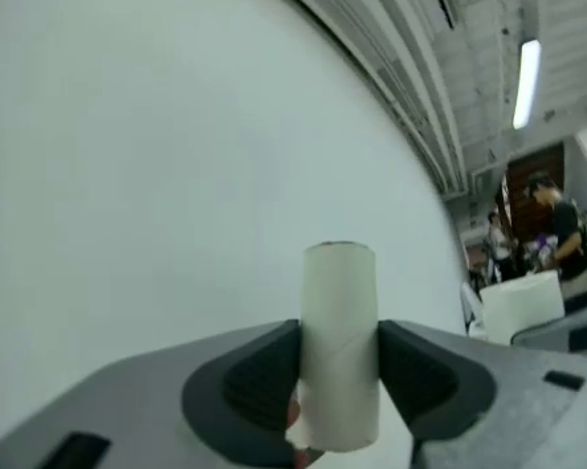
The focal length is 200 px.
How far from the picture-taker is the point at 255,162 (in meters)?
0.32

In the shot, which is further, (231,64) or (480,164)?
(480,164)

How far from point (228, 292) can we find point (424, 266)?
0.96m

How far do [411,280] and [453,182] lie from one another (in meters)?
3.01

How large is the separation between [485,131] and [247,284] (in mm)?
3368

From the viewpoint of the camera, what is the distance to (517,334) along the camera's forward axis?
0.324ft

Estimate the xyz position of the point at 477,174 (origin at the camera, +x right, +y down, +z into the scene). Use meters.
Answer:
(3.047, -1.020, 2.356)

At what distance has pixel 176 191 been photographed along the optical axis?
0.23 meters

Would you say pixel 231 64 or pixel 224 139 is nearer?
pixel 224 139

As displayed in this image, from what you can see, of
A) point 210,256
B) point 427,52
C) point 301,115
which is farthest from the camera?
point 427,52

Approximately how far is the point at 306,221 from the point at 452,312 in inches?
60.21

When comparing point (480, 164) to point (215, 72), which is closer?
point (215, 72)

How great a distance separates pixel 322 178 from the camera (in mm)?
440

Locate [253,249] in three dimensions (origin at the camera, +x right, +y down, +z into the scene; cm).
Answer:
(-5.4, 2.1, 27.7)

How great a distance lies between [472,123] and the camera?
1.67 metres

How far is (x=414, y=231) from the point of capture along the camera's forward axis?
0.88 meters

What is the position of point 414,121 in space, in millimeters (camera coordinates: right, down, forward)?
(1119, -1115, 1517)

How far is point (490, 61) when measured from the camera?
88.7 cm

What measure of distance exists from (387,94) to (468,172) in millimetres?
2973

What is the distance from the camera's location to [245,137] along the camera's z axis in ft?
1.05

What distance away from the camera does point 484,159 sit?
2.30 metres

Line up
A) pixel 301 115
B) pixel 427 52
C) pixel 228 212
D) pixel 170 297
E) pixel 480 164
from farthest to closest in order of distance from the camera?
pixel 480 164, pixel 427 52, pixel 301 115, pixel 228 212, pixel 170 297

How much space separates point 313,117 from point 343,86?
1.612 feet
